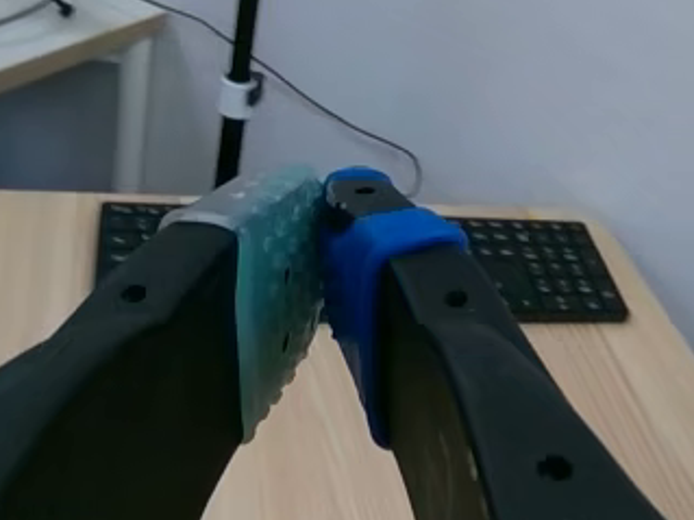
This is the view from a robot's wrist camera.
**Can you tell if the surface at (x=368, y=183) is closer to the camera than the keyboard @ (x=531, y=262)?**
yes

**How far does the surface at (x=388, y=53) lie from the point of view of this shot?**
~822 millimeters

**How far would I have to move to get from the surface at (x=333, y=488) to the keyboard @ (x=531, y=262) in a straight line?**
~274 millimeters

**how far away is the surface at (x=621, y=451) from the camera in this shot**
~575 millimeters

